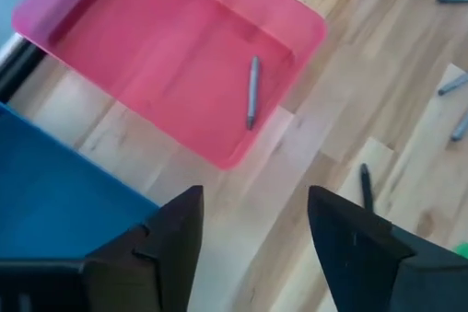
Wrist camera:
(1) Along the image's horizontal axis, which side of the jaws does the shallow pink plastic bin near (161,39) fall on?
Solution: Left.
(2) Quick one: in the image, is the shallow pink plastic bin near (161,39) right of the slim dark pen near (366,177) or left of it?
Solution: Left.
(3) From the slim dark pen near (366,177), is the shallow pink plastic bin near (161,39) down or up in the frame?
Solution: Up.
